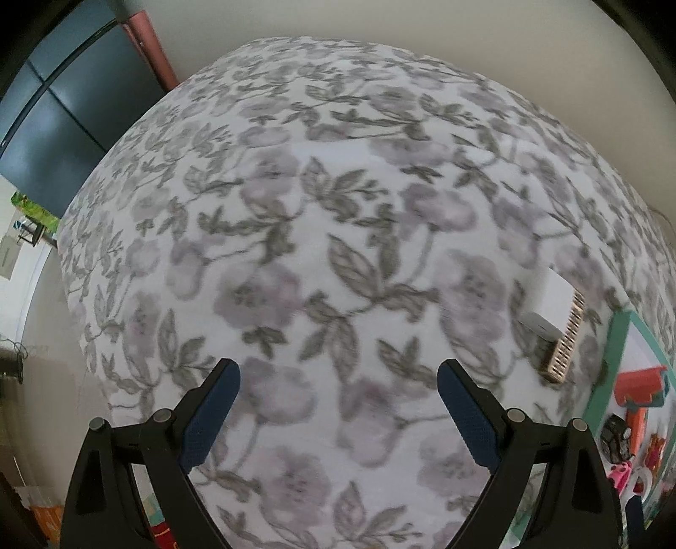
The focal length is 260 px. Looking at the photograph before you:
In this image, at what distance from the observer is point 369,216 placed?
8.08 inches

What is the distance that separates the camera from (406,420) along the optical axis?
158 mm

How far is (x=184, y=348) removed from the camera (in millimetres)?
190

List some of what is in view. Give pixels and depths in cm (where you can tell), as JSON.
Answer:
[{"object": "charger", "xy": [558, 296], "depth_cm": 14.1}, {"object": "block", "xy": [566, 342]}, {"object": "floral cloth", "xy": [338, 211], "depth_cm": 20.9}]

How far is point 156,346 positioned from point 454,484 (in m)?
0.276

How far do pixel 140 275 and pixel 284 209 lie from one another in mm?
172

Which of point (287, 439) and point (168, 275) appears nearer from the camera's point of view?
point (287, 439)

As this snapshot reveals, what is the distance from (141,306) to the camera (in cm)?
20.8

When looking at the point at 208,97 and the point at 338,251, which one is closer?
the point at 338,251

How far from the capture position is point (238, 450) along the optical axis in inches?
6.35

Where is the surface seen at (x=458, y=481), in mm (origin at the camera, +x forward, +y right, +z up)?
(137, 90, -141)

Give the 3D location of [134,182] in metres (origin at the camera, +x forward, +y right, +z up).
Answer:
(0.276, -0.304, 0.161)

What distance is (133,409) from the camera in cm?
17.8

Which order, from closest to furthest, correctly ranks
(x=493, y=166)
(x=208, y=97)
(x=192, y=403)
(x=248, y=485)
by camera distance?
1. (x=192, y=403)
2. (x=248, y=485)
3. (x=493, y=166)
4. (x=208, y=97)

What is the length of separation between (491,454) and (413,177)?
8.60 inches

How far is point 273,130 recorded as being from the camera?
10.10 inches

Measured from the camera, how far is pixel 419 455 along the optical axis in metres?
0.148

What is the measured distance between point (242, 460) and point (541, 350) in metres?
0.250
